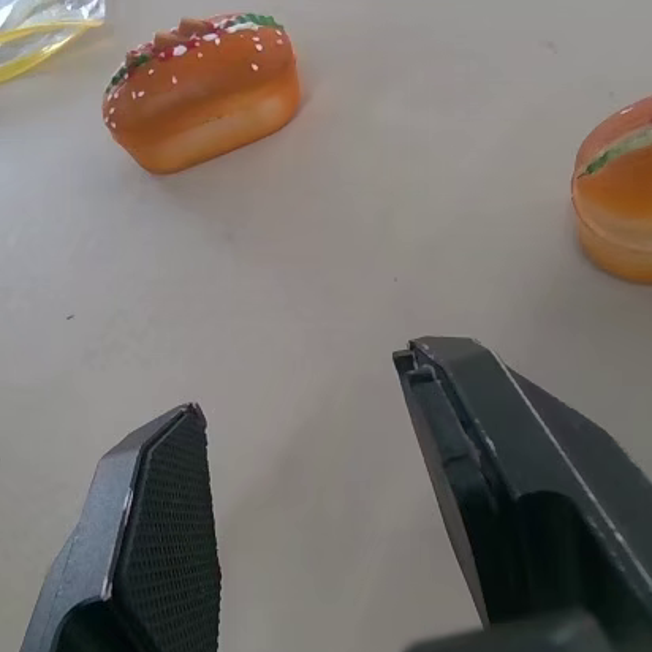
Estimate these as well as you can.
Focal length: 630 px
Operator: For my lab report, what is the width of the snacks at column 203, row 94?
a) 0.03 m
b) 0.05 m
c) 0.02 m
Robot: b) 0.05 m
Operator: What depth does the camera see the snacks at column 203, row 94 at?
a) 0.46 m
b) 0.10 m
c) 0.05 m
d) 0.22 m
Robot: d) 0.22 m
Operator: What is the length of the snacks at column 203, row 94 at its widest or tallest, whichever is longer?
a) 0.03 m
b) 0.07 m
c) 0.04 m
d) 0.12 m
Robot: b) 0.07 m
